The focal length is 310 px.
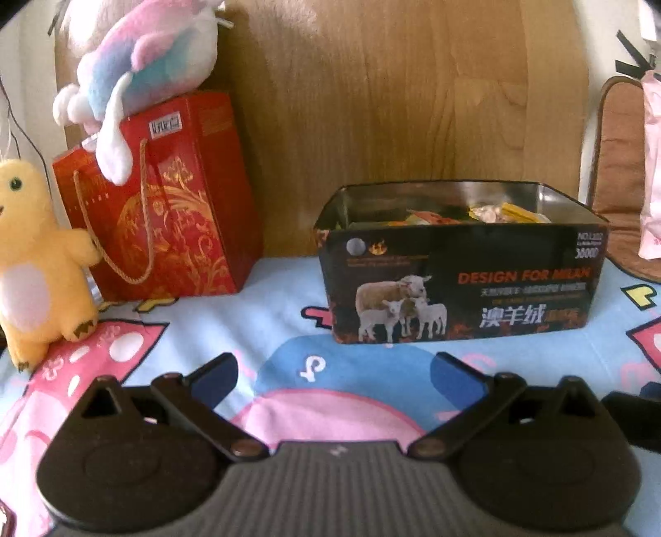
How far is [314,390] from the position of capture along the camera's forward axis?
0.175 metres

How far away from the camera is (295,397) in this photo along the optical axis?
17.1 cm

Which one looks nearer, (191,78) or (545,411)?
(545,411)

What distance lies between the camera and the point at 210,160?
0.237 meters

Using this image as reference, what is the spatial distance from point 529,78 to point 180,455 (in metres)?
0.388

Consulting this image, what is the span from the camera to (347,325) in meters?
0.200

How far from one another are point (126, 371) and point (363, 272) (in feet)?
0.664

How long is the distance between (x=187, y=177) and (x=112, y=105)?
0.315ft

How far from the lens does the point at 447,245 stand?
0.163 m

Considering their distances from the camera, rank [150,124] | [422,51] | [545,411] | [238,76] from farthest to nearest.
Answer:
[238,76] > [422,51] > [150,124] > [545,411]

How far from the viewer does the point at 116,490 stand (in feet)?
0.115

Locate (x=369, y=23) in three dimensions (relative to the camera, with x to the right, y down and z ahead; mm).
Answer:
(32, -259, 224)

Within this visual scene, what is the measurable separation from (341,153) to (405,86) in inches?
4.00

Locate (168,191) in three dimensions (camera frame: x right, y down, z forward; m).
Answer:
(-0.150, -0.081, 0.233)

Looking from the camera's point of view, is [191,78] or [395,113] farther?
[395,113]

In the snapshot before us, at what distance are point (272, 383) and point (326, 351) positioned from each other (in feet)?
0.141

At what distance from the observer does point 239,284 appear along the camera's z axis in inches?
11.56

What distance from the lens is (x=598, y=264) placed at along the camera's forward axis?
0.150 m

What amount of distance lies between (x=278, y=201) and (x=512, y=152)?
27.7cm

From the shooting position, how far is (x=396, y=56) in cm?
24.2

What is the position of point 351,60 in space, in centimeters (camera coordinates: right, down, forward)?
(1.4, -22.6, 25.1)

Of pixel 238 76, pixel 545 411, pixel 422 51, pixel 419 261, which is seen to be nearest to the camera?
pixel 545 411
